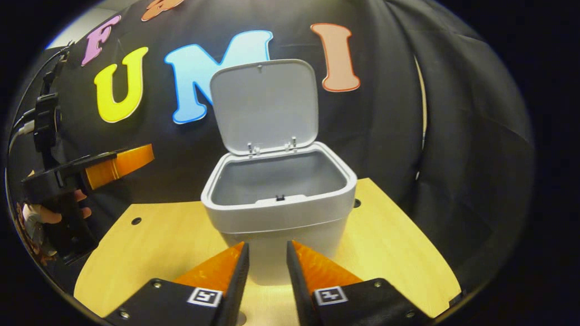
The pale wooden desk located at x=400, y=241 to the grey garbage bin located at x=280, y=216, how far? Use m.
0.390 m.
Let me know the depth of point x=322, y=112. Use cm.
55.5 cm.
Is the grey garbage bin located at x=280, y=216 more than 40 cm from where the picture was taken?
Nope.
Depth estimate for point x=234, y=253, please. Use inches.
4.4 in.
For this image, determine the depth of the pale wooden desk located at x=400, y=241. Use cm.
36.2 cm.
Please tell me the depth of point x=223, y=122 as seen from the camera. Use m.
0.312 m.
